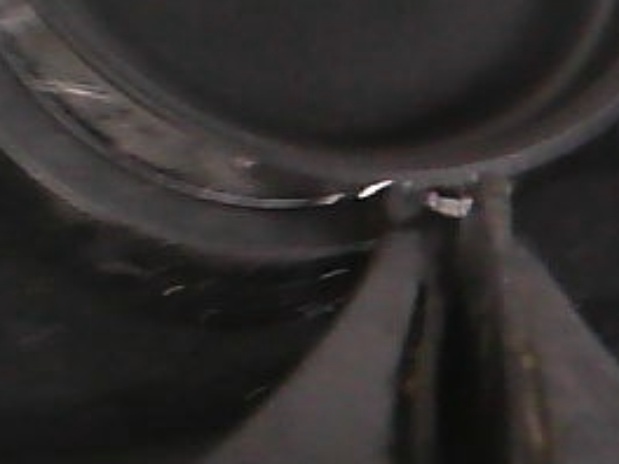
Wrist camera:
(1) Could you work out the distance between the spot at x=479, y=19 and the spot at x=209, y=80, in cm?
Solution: ~6.6cm.
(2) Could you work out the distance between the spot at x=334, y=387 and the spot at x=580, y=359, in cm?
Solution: ~2.0cm.
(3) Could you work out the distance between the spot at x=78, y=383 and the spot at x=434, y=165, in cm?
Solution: ~11.0cm.
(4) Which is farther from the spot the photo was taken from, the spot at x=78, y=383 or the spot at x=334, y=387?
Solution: The spot at x=78, y=383.
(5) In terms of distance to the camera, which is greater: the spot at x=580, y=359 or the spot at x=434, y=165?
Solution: The spot at x=434, y=165.
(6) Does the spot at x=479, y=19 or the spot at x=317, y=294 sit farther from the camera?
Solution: The spot at x=317, y=294.
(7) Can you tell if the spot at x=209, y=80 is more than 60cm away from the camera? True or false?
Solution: False.
